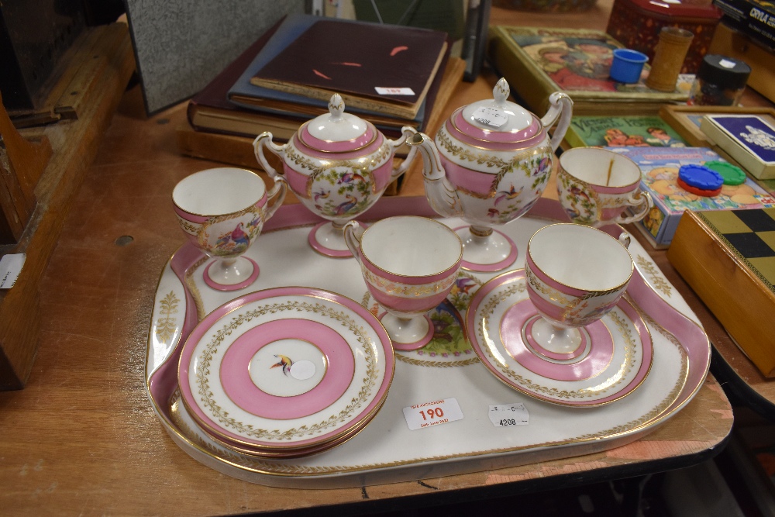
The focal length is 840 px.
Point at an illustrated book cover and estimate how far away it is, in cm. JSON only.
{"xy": [570, 70], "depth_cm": 99.7}
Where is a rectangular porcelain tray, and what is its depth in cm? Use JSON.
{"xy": [425, 372], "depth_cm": 62.2}
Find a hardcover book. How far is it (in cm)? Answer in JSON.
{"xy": [280, 125], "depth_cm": 80.8}
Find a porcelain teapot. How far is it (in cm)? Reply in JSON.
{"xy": [491, 170], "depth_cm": 64.9}
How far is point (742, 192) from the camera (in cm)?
80.5
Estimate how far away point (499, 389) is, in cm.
61.3
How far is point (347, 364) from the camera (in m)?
0.604
